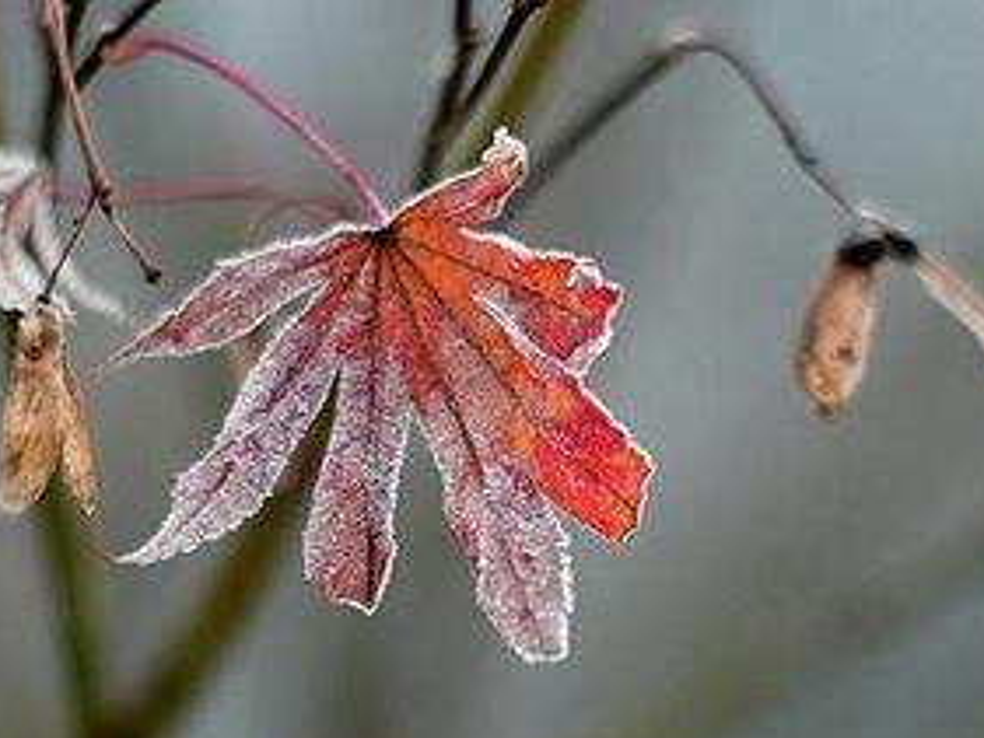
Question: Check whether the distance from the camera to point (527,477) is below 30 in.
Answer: Yes

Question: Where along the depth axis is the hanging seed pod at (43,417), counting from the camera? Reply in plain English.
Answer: Estimated at 17.5 in.

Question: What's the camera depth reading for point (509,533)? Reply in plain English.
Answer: I'd estimate 17.6 in.

